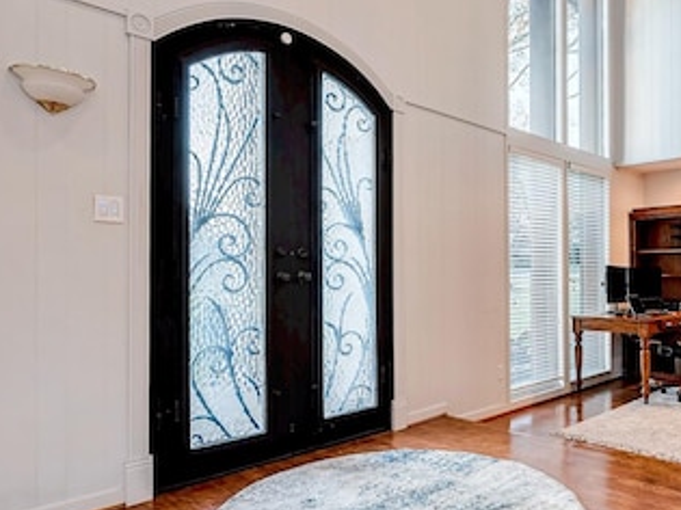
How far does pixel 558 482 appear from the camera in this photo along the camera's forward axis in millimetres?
2752

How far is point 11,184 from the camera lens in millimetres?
2641

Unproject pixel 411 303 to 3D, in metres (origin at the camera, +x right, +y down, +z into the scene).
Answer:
(0.53, 0.34, 4.06)

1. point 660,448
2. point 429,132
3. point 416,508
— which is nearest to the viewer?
point 416,508

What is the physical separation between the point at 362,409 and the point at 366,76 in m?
2.17

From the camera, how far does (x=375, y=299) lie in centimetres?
388

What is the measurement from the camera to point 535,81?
5.39 m

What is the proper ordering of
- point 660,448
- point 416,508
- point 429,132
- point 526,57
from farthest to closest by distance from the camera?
point 526,57 → point 429,132 → point 660,448 → point 416,508

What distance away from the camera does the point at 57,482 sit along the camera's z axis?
8.95 feet

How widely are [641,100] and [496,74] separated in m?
2.45

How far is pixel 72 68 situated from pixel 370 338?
224 centimetres

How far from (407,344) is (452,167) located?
1.42 meters

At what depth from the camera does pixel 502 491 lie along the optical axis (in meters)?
2.67

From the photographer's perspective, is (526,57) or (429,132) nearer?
(429,132)

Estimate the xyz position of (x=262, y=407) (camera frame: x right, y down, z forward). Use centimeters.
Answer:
(-41, 85, 336)

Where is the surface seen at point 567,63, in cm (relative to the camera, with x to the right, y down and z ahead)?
(231, -193, 557)

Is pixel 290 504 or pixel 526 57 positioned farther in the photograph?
pixel 526 57

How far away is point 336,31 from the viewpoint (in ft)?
12.2

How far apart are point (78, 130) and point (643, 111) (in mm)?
5690

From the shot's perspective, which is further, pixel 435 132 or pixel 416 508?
pixel 435 132

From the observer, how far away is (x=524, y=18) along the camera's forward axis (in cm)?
531

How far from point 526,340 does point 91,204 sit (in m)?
3.74

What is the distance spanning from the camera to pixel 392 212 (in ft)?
13.0
